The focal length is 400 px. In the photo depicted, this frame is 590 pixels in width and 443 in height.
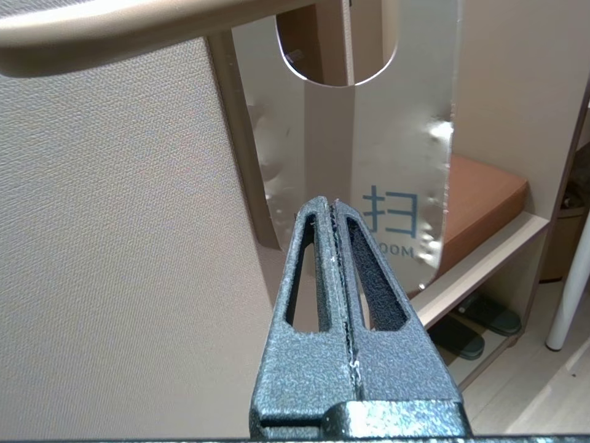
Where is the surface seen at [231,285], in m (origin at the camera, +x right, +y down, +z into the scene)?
(-0.043, 0.043, 0.266)

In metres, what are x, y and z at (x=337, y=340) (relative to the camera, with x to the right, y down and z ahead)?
(0.009, 0.024, 0.080)

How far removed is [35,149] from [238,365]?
20.1cm

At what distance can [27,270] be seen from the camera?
18.2cm

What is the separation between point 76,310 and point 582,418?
3.793 feet

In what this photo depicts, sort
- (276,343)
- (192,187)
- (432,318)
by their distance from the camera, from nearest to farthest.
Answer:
(276,343)
(192,187)
(432,318)

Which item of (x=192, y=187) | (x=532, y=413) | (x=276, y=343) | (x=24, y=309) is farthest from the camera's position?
(x=532, y=413)

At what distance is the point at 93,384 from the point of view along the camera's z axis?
223mm

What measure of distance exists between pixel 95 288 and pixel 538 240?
982 millimetres

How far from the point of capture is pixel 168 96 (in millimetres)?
197

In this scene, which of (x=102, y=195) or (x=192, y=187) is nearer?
(x=102, y=195)

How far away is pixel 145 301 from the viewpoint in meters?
0.23

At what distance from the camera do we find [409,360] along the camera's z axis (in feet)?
0.25

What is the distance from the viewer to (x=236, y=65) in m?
0.19

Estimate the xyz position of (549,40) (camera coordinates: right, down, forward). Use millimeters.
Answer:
(458, -327, 722)

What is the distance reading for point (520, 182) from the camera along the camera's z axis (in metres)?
0.87

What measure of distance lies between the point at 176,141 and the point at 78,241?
0.227ft

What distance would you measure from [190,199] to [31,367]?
0.12m

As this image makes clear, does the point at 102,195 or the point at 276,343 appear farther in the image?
the point at 102,195

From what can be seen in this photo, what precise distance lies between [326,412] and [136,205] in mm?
169

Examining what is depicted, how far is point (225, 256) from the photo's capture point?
254 mm

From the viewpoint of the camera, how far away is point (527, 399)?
0.98 meters

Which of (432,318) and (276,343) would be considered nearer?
(276,343)
